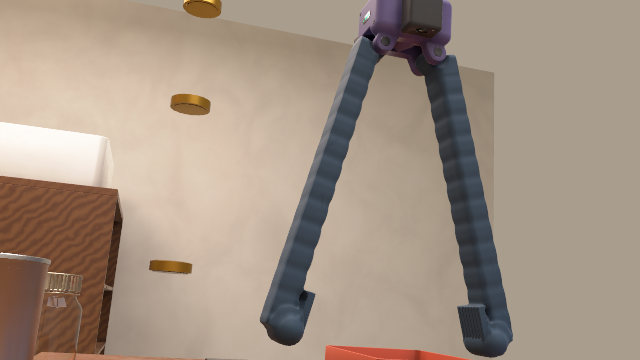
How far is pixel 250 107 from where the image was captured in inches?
150.62

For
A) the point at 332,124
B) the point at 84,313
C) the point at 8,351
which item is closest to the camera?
the point at 8,351

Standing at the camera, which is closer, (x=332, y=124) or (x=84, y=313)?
(x=332, y=124)

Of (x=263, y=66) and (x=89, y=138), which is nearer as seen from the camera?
(x=89, y=138)

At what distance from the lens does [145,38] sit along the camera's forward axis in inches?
146.23

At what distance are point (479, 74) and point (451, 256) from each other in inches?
53.79

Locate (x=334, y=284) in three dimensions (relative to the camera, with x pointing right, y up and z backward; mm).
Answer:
(92, -660, -3765)

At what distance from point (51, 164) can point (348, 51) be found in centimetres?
219.4

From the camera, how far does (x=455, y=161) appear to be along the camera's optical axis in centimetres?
54.8

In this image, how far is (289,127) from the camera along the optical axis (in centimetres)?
387.6

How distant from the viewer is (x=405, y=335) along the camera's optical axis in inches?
151.03

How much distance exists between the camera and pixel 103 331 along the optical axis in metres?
3.196

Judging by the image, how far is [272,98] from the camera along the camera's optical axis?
388.0 cm

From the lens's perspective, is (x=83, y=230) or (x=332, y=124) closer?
(x=332, y=124)

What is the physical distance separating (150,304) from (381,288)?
143.5 cm

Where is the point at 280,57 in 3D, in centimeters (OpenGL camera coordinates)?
(-26.2, 81.2, -395.0)

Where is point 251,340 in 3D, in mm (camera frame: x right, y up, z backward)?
(-408, -957, -3555)

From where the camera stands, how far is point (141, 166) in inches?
140.21

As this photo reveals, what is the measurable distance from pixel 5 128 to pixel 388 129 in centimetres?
237.2

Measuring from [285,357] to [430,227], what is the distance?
1290 mm

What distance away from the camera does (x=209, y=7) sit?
1403mm

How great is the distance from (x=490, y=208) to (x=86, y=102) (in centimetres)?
274.7

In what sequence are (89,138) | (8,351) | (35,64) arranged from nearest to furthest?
(8,351) → (89,138) → (35,64)
